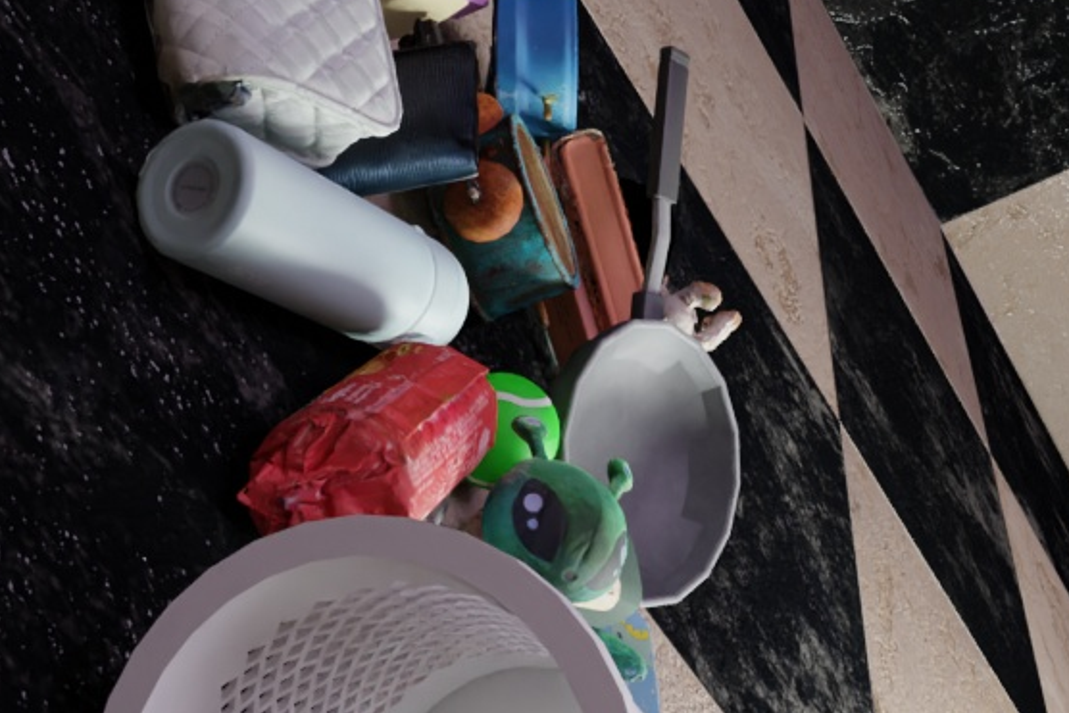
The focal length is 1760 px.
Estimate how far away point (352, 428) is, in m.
0.779
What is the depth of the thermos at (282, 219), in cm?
85.9
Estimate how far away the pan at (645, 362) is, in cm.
110.9
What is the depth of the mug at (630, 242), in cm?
122.2
